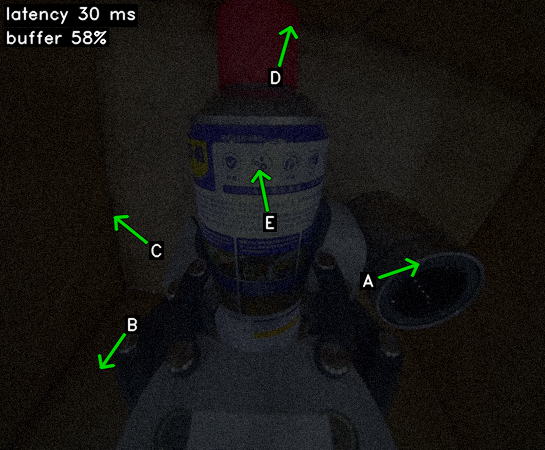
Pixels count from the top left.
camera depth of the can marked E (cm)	7.1
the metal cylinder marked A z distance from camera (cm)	7.9
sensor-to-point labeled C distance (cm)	14.7
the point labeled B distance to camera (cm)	12.3
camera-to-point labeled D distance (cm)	6.8
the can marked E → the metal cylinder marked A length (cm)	7.4
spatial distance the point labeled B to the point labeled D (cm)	20.8
